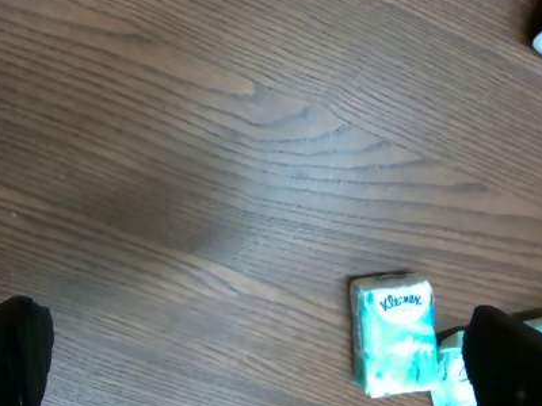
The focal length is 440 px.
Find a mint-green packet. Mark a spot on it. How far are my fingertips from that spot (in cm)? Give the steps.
Where the fingertips would meet: pixel (249, 326), depth ≈ 9.5 cm
Mint-green packet: pixel (392, 298), depth ≈ 28.7 cm
Forward = object depth − fingertip depth = 28.7 − 9.5 = 19.2 cm
Right of the fingertips ≈ 9.1 cm
Down from the fingertips ≈ 5.0 cm
Total distance = √(forward² + right² + down²) = √(19.2² + 9.1² + 5.0²) = 21.8 cm
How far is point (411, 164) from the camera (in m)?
0.31
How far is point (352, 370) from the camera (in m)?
0.32
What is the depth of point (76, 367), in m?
0.29
